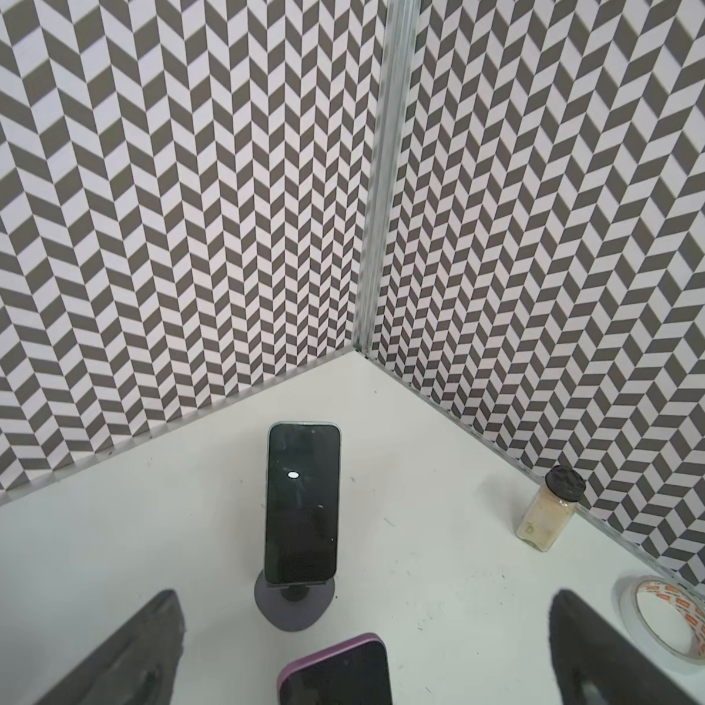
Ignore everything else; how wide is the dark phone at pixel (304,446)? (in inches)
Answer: 2.7 in
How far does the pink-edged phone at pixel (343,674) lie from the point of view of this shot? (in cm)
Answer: 24.9 cm
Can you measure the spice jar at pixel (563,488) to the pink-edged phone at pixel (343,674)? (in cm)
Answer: 32.7 cm
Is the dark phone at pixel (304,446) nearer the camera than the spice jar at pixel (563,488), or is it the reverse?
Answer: The dark phone
